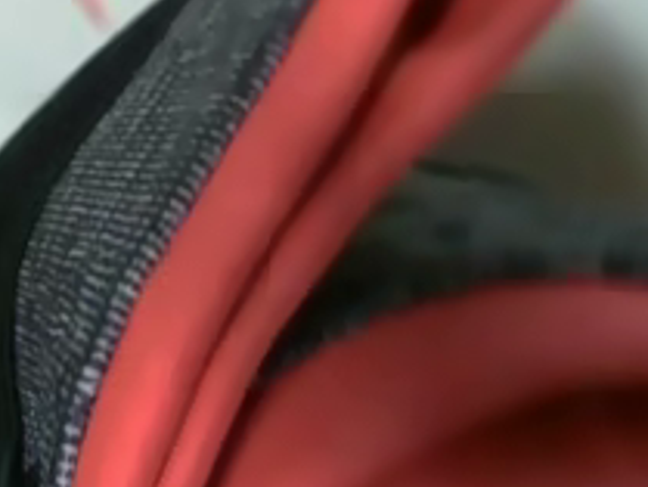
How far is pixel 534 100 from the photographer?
0.22 metres

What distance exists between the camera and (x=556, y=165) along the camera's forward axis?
233 mm

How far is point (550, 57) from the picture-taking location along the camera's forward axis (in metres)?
0.21

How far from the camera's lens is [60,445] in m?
0.07

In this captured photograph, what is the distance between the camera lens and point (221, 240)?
74 mm

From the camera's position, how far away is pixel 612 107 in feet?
0.71
